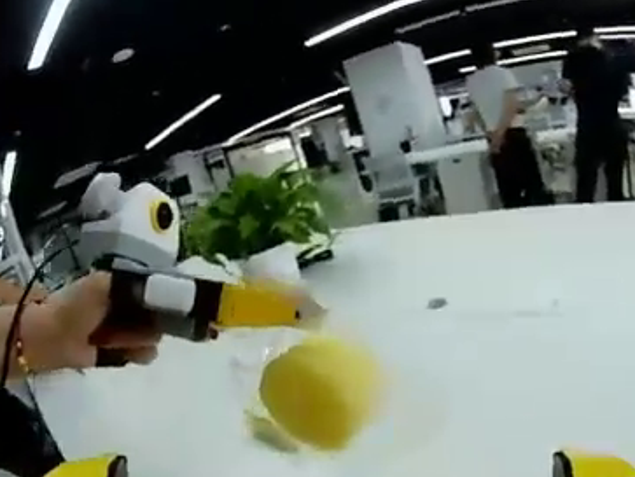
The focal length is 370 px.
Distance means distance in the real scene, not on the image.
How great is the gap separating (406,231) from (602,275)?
67.0 cm

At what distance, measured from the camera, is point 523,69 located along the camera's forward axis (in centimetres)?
482.8

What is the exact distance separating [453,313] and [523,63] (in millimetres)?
6055

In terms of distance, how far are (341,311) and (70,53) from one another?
11.959 ft

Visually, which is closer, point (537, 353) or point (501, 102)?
point (537, 353)

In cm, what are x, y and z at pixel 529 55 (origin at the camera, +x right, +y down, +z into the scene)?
(332.8, -317.9, 479.6)

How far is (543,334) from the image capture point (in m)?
0.435

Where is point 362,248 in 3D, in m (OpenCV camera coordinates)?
(0.137, 0.031, 1.114)

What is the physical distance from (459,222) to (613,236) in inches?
19.40

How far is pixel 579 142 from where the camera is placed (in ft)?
7.184

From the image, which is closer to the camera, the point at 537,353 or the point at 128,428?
the point at 537,353

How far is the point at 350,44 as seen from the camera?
514.5cm

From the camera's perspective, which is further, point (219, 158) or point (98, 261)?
point (219, 158)

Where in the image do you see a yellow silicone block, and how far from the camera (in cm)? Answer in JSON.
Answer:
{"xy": [317, 392], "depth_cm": 21.0}

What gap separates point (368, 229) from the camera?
51.86 inches

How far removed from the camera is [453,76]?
18.345ft

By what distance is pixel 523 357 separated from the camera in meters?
0.408

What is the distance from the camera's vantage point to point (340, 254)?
3.713 feet
